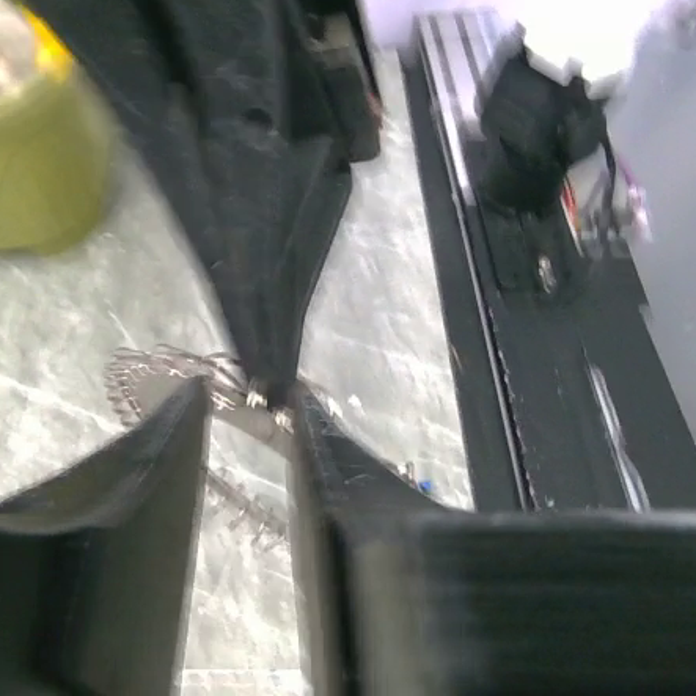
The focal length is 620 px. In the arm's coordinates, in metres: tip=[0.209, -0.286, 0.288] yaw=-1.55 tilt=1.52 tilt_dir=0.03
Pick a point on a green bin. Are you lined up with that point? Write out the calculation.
Green bin: pixel (7, 178)
Going straight down, the gripper lands at: (302, 620)
Gap right in the image ≈ -0.202 m
Gap up in the image ≈ 0.268 m
Image right, in the arm's axes = (cos(yaw), sin(yaw)) = (cos(-1.55), sin(-1.55)) = (0.021, -1.000)
Image up, in the arm's axes = (-sin(yaw), cos(yaw)) = (1.000, 0.021)
Move = gap right * image right + gap up * image up = -0.202 * (0.021, -1.000) + 0.268 * (1.000, 0.021) = (0.264, 0.208) m
Goal = tip + move = (0.209, -0.286) + (0.264, 0.208) = (0.473, -0.078) m
Distance to move = sqrt(0.264^2 + 0.208^2) = 0.336 m
Lined up (within 0.02 m)? 0.336 >= 0.02, so no
